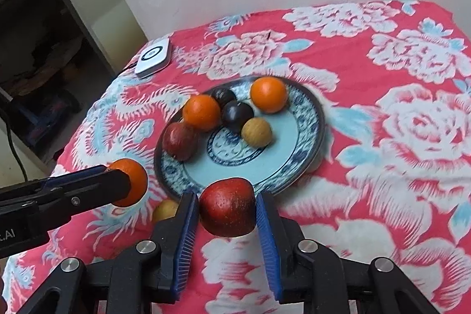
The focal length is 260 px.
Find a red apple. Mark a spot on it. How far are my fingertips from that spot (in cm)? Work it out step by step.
Where the fingertips would meet: at (231, 203), depth: about 12.9 cm
Red apple: at (227, 207), depth: about 11.7 cm
Ahead = object depth - fingertip depth = 11.7 - 12.9 = -1.2 cm
Right of the fingertips: about -0.2 cm
Down from the fingertips: about -0.1 cm
Total distance = sqrt(ahead^2 + right^2 + down^2) = sqrt((-1.2)^2 + (-0.2)^2 + (-0.1)^2) = 1.2 cm
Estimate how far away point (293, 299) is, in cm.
6.6
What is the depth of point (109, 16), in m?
1.33
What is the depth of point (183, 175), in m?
0.21
